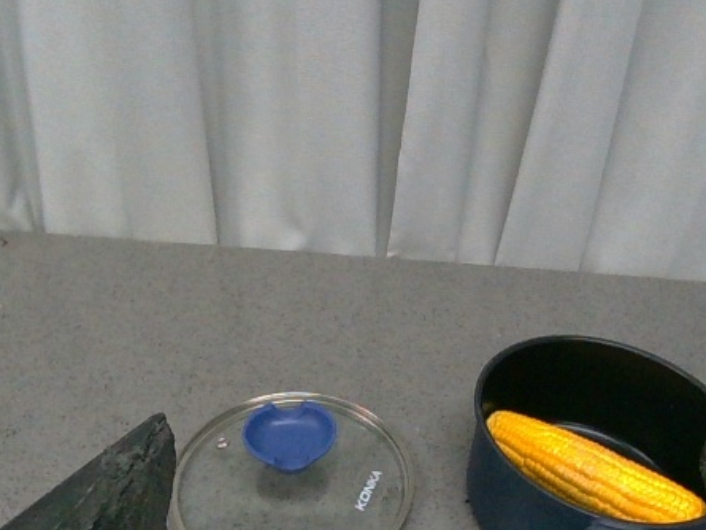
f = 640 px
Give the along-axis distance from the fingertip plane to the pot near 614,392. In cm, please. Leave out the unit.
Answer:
30.1
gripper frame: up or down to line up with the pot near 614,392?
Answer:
down
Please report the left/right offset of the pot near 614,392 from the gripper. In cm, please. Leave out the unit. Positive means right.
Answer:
16.8
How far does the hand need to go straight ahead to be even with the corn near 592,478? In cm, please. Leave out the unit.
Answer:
19.9
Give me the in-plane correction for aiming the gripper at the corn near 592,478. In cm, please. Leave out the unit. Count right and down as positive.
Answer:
[11.9, 20.0]
